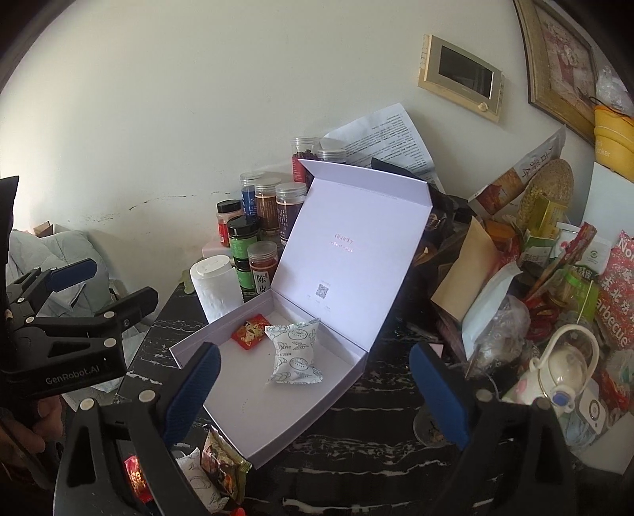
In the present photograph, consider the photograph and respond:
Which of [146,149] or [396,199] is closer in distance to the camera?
[396,199]

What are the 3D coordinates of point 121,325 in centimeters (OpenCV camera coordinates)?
(-11.4, 3.0, 10.8)

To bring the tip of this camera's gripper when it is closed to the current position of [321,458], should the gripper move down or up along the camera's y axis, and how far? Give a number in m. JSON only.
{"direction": "down", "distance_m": 0.208}

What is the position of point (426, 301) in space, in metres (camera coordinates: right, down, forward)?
(0.251, 0.060, 0.505)

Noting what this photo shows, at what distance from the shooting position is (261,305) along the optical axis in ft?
1.505

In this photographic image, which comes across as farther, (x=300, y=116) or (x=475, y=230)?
(x=300, y=116)

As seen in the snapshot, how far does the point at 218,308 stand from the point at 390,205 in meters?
0.338

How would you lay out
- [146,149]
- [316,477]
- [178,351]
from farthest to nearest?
[146,149] → [178,351] → [316,477]

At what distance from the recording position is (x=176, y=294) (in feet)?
1.780

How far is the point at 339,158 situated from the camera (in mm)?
449

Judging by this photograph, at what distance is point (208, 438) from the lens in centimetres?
24.0

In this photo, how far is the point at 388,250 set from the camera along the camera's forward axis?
1.101 feet

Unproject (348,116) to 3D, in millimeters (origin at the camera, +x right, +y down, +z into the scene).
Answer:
(75, -350, 455)

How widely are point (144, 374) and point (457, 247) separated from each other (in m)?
0.649

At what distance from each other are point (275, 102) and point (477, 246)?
1.699 ft

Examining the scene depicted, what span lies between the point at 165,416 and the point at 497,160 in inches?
29.84

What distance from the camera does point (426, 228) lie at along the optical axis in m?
0.337

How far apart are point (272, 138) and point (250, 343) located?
1.443 feet

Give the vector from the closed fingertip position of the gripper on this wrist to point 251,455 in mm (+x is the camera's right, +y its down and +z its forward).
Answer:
(-73, 168, 85)

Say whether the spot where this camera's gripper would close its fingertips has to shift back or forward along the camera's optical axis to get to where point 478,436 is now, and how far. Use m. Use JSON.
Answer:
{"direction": "back", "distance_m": 0.081}

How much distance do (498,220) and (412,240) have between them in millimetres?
388

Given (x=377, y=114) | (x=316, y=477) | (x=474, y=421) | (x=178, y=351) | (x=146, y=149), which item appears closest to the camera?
(x=474, y=421)

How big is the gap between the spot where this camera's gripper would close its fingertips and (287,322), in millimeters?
345

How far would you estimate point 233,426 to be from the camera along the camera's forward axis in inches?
11.41

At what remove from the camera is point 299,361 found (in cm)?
33.7

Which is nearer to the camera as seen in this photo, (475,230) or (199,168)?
(475,230)

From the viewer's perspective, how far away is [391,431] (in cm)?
28.4
